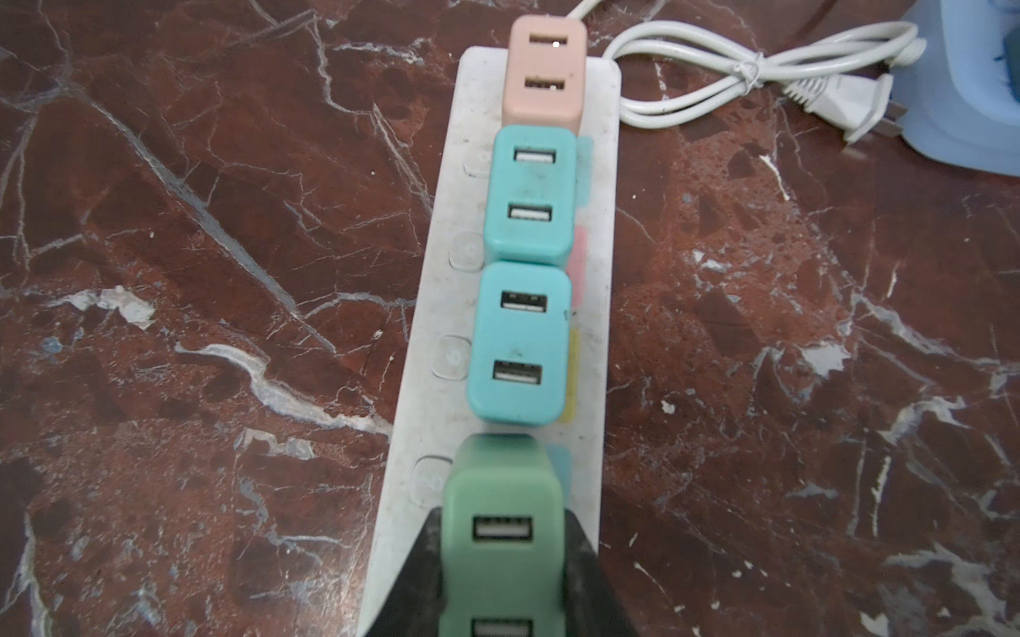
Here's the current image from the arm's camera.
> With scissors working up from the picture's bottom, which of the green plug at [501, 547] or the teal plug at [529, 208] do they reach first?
the green plug
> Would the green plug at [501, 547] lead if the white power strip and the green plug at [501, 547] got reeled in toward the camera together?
yes
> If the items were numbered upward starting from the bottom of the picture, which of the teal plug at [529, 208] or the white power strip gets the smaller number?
the white power strip
